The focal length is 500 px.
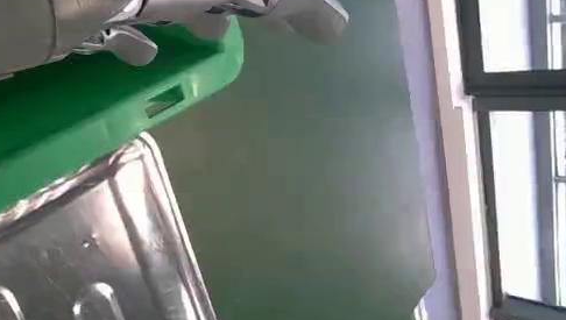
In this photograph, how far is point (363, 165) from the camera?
1.843 ft

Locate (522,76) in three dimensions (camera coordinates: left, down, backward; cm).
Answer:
(-109.3, -38.9, -247.2)

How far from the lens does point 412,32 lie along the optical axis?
2.199 metres

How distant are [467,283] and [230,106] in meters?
2.704

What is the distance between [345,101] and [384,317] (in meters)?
0.271

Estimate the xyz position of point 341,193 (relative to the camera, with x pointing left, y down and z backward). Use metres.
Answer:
(-0.058, 0.035, -0.527)

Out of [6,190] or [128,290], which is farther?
[128,290]

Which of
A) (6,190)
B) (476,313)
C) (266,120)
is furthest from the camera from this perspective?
(476,313)

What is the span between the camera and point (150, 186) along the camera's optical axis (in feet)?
0.778

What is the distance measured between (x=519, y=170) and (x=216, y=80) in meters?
2.848

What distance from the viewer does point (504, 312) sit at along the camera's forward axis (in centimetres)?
299.6

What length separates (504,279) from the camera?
3004 mm

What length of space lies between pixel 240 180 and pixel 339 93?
0.171m

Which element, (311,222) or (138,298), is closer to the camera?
(138,298)

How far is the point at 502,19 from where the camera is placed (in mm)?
2466

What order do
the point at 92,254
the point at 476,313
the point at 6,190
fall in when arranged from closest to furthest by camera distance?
the point at 6,190
the point at 92,254
the point at 476,313

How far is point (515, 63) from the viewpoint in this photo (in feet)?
8.244

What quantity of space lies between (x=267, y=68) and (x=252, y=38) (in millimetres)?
30

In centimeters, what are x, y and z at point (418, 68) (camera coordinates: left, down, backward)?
(-57.8, -40.0, -226.3)

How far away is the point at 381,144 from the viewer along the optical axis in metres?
0.593

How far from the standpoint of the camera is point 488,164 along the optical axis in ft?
8.885

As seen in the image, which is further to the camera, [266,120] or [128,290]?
[266,120]

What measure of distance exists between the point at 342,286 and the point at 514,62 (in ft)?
7.532
